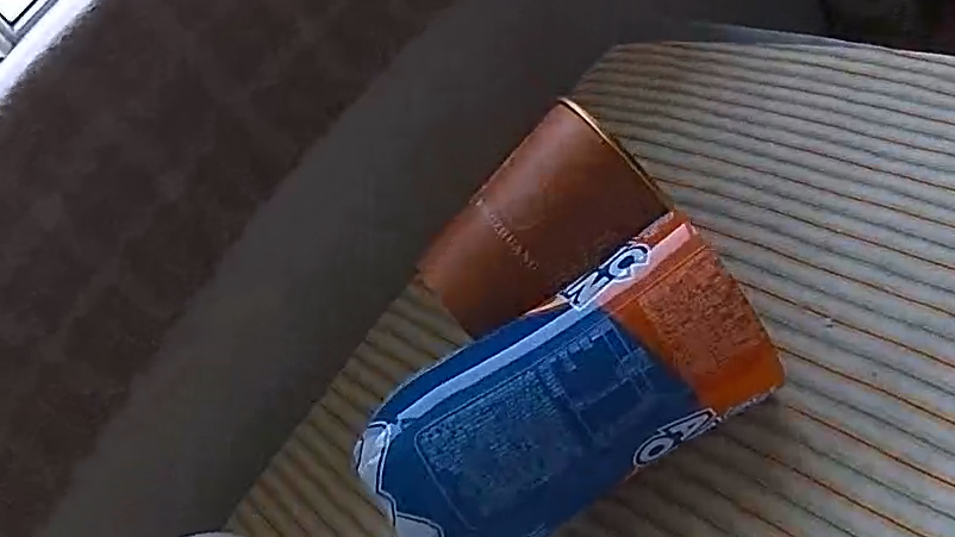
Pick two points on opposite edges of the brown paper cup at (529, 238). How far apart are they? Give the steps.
Real span ≈ 8.3 cm
Opposite edges: (452, 316), (621, 147)
Span in the image = √((621 - 452)² + (316 - 147)²) = 239 px
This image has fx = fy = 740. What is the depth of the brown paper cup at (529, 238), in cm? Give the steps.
Depth = focal length · real span / span in the image = 740 · 8.3 / 239 = 25.7 cm
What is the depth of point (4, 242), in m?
0.24
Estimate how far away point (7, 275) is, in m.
0.24
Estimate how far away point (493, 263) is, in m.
0.25
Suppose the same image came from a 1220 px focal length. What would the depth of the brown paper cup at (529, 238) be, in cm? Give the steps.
Depth = focal length · real span / span in the image = 1220 · 8.3 / 239 = 42.4 cm
